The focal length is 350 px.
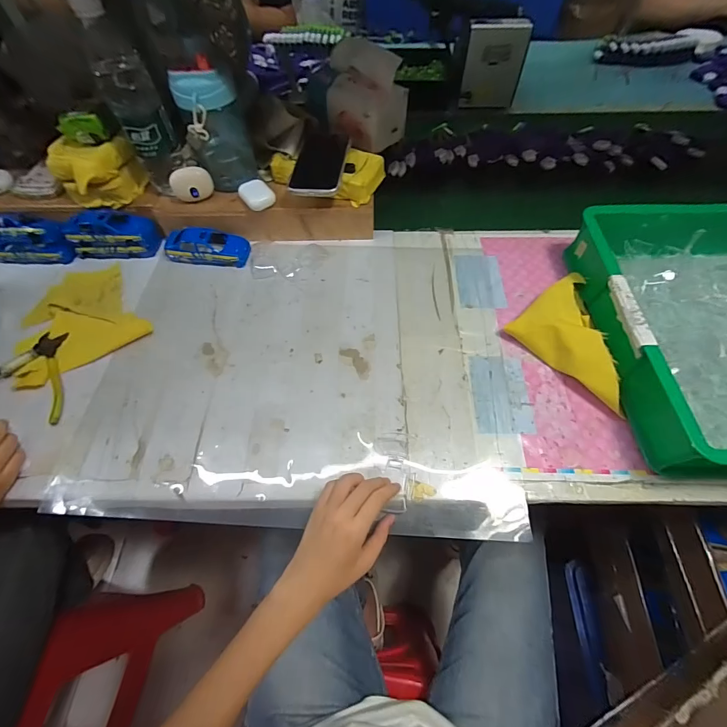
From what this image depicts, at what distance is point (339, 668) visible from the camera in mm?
462

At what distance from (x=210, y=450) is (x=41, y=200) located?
0.54m

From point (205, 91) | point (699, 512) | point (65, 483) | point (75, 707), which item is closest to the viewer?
point (65, 483)

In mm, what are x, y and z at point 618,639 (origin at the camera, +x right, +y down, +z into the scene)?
(453, 491, 623)

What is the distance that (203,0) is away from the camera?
21.86 inches

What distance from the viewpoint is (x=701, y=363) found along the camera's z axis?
0.44 metres

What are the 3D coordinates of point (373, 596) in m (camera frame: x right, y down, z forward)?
(0.023, 0.535, 0.805)

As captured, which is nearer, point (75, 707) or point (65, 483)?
point (65, 483)

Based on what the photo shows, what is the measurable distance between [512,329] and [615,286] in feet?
0.41

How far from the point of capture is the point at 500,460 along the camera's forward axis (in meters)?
0.40

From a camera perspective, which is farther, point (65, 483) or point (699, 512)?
point (699, 512)

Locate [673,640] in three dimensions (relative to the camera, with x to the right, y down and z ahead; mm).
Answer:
(481, 431, 544)

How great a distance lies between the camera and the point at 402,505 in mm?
382

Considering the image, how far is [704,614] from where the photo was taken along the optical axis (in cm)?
47.8

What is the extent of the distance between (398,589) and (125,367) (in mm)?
901

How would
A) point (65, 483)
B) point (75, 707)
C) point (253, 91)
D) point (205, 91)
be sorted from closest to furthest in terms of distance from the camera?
point (65, 483)
point (205, 91)
point (253, 91)
point (75, 707)

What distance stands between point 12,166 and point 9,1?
396mm

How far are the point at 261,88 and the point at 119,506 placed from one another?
0.81 m

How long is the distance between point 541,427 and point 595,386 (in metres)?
0.08

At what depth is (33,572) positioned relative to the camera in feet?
1.67

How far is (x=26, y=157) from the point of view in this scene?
620mm

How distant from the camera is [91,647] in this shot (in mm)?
788

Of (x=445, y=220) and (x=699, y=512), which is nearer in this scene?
(x=699, y=512)
